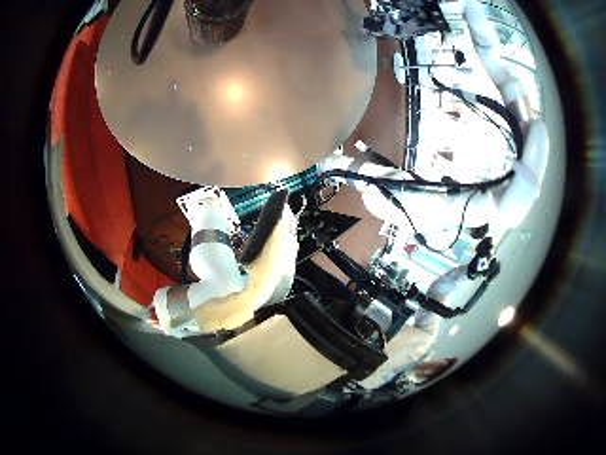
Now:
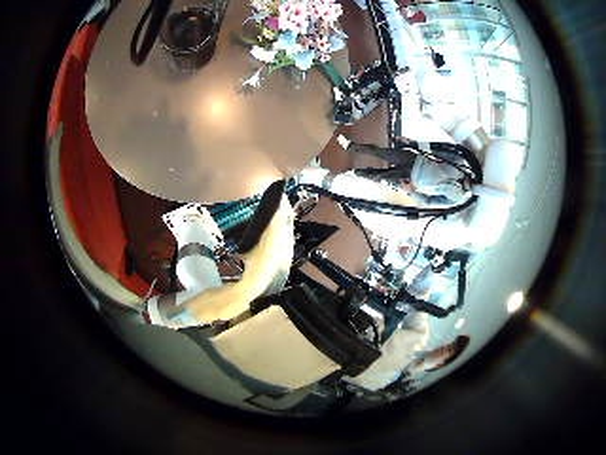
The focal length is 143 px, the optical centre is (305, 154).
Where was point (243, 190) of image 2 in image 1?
[266, 173]
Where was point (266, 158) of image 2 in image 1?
[292, 140]
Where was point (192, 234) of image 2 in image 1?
[207, 219]
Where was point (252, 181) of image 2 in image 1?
[277, 164]
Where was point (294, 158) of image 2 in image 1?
[320, 143]
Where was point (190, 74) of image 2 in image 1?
[216, 47]
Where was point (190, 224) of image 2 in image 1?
[206, 208]
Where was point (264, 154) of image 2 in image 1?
[290, 136]
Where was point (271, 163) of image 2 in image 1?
[297, 147]
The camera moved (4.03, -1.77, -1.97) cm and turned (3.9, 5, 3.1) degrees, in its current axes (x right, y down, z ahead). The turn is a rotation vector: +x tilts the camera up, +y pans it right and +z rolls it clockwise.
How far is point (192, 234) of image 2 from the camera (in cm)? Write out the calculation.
Same point in image 1: (207, 219)
Lens distortion: too large to triangulate
Depth by eye ≈ 27.0 cm
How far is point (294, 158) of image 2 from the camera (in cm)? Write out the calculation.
Same point in image 1: (320, 143)
Lens distortion: small
With the camera's turn undone = (320, 143) rotated by (-3.9, -5, -3.1) degrees = (307, 152)
Disparity in x = 307 - 294 = 13 px
Pixels from centre = 307 - 305 = 2 px
Depth = (focal length · move right - pixels from centre · move ahead) / disparity = (143 · 4.03 - 2 · (-1.97)) / 13 = (576.29 - (-3.94)) / 13 = 580.23 / 13 = 44.6 cm
